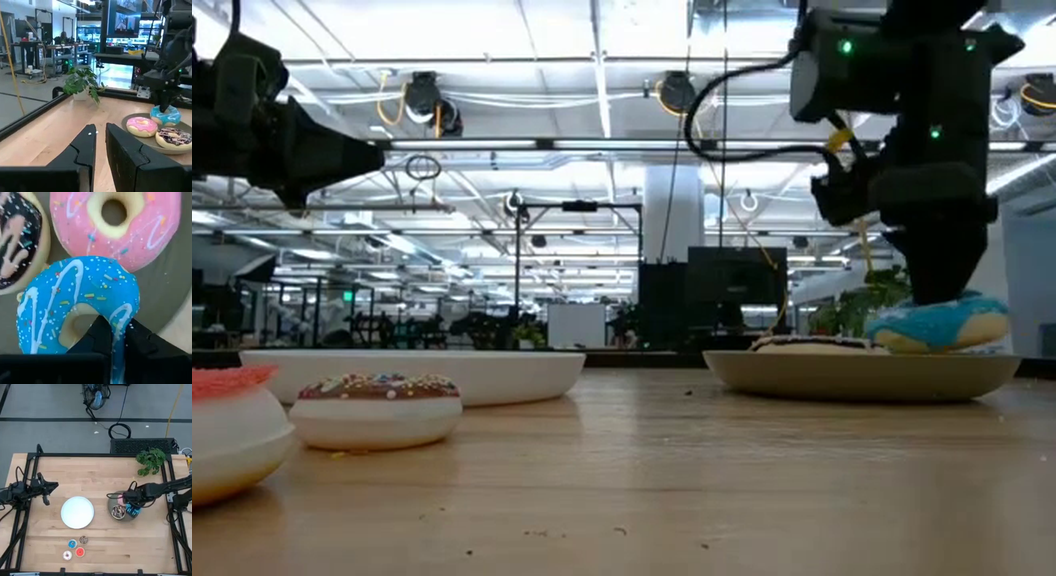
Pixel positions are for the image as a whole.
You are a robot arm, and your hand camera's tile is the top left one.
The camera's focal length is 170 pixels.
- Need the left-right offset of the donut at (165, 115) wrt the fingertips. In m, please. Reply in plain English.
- The left/right gap between the gripper fingers and the donut at (165, 115) measures 0.212 metres to the right.
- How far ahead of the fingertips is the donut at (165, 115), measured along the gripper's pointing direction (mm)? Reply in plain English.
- Ignoring sideways offset, the donut at (165, 115) is ahead of the fingertips along the gripper's axis by 328 millimetres.
